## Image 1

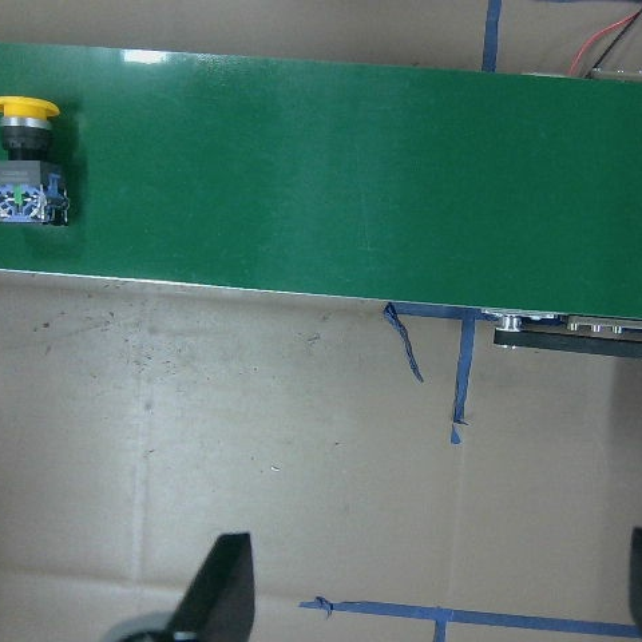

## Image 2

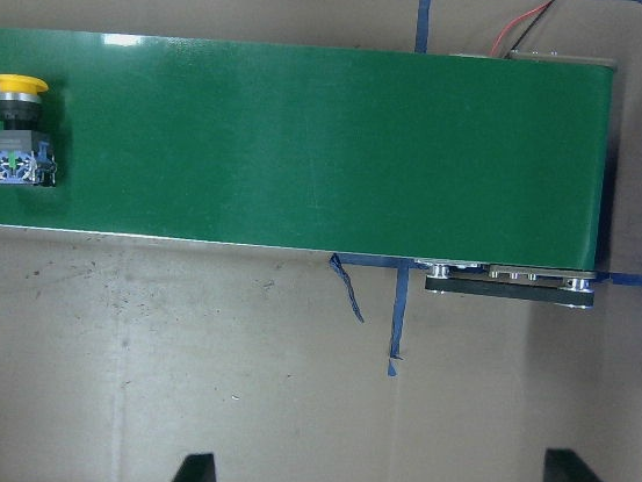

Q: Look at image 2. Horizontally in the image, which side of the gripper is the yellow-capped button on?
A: left
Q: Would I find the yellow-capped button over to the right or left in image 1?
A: left
